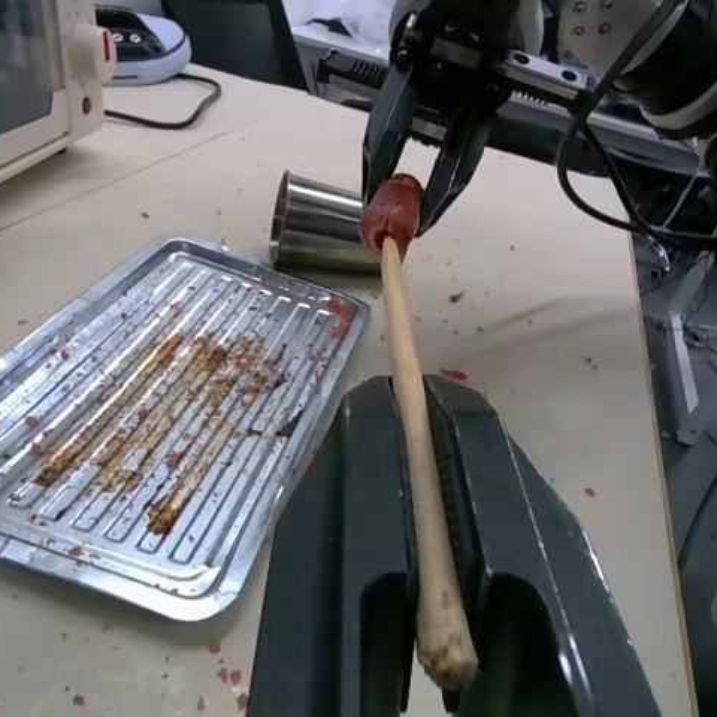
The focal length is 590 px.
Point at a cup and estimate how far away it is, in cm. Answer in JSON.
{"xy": [318, 223], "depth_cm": 37.1}
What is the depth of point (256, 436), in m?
0.254
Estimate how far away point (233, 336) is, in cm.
31.1
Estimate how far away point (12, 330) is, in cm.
28.0
